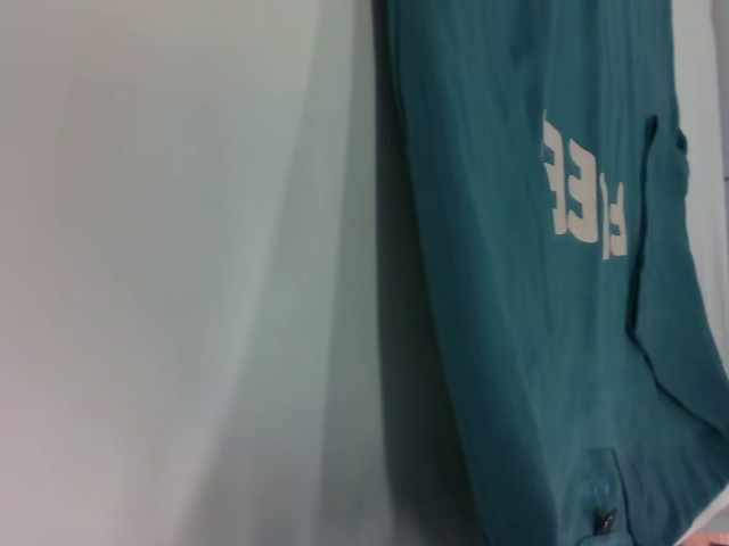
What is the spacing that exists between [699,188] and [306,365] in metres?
0.65

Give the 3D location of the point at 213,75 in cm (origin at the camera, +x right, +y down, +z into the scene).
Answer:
(-3.4, -4.8, 16.5)

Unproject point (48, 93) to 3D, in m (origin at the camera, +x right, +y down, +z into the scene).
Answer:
(-0.057, -0.034, 0.131)

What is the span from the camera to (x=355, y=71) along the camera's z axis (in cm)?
21.5

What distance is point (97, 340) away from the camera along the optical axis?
5.39 inches

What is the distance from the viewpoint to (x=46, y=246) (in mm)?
129

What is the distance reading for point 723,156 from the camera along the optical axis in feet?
2.93

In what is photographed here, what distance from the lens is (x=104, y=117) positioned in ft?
0.46

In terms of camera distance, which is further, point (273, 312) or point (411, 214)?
point (411, 214)

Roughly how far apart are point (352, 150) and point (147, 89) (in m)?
0.07

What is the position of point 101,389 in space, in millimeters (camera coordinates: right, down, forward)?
(-50, 22, 138)

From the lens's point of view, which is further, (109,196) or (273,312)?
(273,312)

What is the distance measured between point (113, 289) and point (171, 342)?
0.02 metres

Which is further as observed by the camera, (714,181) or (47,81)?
(714,181)

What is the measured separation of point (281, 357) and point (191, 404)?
3.1cm

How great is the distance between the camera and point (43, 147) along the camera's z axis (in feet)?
0.42

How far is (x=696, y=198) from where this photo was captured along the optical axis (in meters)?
0.70

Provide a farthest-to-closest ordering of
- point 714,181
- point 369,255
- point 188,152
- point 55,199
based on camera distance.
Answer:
point 714,181, point 369,255, point 188,152, point 55,199

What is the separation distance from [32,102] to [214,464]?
8.7 cm

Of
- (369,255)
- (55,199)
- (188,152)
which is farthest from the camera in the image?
(369,255)

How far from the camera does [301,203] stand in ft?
0.62

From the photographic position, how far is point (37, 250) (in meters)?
0.13

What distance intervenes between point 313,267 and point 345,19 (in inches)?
3.08
